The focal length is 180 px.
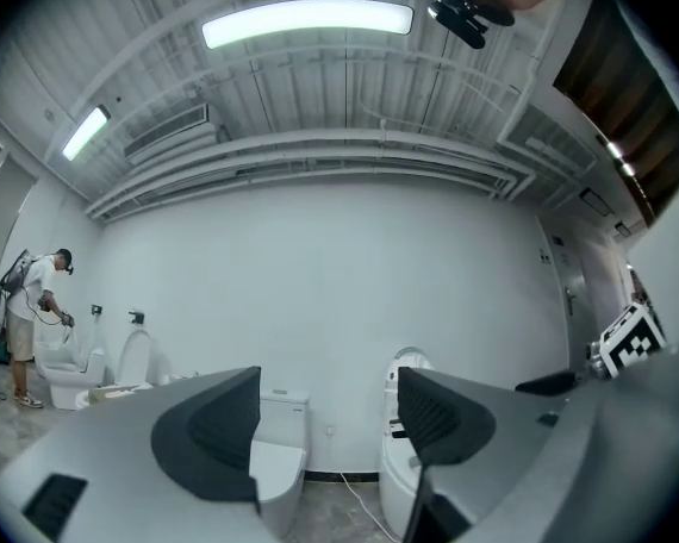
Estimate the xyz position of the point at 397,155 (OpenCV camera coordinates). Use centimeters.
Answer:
(51.2, -101.8, 140.9)

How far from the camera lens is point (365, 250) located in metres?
1.377

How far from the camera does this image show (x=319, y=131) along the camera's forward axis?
1.218 metres

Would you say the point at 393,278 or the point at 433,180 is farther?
the point at 433,180

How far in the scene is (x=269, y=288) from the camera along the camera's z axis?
1.254m

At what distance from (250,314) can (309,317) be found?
0.433 meters

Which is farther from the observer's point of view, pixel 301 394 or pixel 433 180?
pixel 433 180

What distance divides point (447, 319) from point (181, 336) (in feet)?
6.851

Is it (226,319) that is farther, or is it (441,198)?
(441,198)

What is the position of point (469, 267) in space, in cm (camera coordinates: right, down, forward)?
(111.1, -4.7, 136.4)

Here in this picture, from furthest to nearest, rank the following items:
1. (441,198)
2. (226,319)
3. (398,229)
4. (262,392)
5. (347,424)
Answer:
(441,198), (398,229), (226,319), (347,424), (262,392)

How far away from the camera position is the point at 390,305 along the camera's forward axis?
1.227 meters

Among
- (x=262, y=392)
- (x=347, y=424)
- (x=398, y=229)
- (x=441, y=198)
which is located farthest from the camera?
(x=441, y=198)

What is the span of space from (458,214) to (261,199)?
188.8 cm

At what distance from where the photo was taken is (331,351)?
3.626ft

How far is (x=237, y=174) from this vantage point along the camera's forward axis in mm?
1617

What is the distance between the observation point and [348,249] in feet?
4.517

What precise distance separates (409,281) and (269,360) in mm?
1138

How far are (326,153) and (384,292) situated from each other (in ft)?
4.021

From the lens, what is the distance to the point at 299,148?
1.363 m

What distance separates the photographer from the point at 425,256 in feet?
4.513

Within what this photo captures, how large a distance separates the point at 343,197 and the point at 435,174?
3.079ft

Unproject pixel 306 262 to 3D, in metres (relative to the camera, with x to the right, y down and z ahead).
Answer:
(-0.245, -0.069, 1.331)
